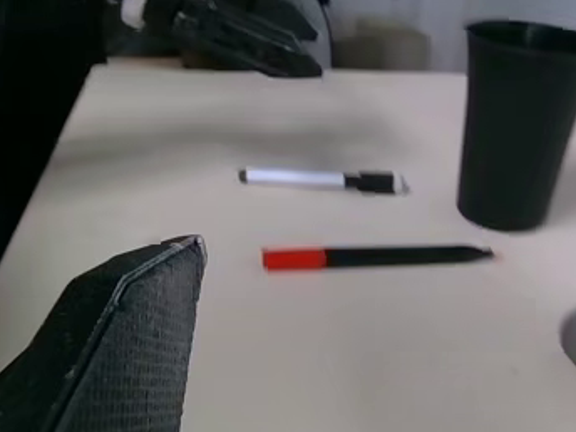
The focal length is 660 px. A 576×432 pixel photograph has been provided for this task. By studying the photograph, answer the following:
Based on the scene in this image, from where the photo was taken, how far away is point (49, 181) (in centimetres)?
43.7

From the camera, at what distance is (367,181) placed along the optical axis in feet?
1.430

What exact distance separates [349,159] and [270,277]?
0.160m

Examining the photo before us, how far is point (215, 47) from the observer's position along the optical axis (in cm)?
38.9

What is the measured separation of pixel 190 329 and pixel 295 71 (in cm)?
31.6

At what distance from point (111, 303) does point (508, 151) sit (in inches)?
13.06

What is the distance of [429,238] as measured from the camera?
1.276 feet

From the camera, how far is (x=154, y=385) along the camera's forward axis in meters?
0.081

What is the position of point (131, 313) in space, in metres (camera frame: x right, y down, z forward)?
(-0.018, 0.011, 0.077)

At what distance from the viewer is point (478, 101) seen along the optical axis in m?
0.360

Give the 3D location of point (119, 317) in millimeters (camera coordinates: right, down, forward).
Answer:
(-18, 11, 74)

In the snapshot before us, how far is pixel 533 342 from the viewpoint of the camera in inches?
11.98

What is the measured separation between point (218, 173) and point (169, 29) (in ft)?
0.339

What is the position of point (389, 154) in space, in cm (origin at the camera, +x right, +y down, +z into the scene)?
(7.8, -4.7, 49.1)

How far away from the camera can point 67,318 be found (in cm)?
7.3

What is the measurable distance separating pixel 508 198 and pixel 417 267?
0.076m

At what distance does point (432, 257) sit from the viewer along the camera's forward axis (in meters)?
0.363

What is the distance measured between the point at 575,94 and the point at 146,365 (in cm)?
33.6
